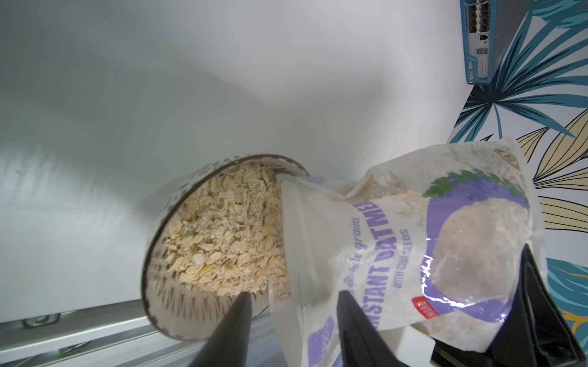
[request] To center the small dark-rimmed patterned breakfast bowl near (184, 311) on the gripper's axis, what sideways and vertical motion is required in inches?
[reply] Needs 2.6 in to the left and 1.3 in down to point at the small dark-rimmed patterned breakfast bowl.
[request] How far ahead of the fingertips, in the direction they point, is the small dark-rimmed patterned breakfast bowl in inches?
[reply] Looks like 0.6 in.
